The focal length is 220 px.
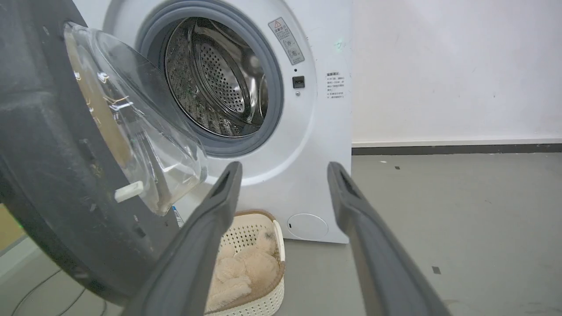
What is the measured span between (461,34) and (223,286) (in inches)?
40.05

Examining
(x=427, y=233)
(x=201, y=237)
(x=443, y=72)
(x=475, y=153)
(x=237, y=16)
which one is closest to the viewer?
(x=201, y=237)

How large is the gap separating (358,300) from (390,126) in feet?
2.22

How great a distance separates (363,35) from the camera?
745 mm

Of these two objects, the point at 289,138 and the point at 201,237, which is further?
the point at 289,138

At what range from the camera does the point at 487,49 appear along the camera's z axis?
688 millimetres

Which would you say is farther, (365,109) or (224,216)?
(365,109)

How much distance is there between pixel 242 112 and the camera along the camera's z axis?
0.89 m

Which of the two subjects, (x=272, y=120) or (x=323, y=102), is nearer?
(x=323, y=102)

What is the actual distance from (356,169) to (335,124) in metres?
0.57

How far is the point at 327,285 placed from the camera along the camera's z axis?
1.770 ft

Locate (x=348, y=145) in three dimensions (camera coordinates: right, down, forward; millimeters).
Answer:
(140, -25, 435)

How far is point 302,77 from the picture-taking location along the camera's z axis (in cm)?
40.1

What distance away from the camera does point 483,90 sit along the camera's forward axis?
2.473ft

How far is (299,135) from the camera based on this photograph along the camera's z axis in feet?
1.53

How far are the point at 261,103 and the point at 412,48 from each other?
0.58 m

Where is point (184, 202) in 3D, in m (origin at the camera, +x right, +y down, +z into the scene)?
(-0.283, 0.136, 0.633)

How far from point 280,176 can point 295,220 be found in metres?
0.15

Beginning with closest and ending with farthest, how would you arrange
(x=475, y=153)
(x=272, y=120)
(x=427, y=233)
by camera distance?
(x=272, y=120) < (x=427, y=233) < (x=475, y=153)

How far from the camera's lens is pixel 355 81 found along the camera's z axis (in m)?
0.83

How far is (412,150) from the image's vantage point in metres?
0.93

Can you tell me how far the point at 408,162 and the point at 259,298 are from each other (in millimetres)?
821

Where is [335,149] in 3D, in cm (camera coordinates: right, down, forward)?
(11.6, -1.5, 44.9)
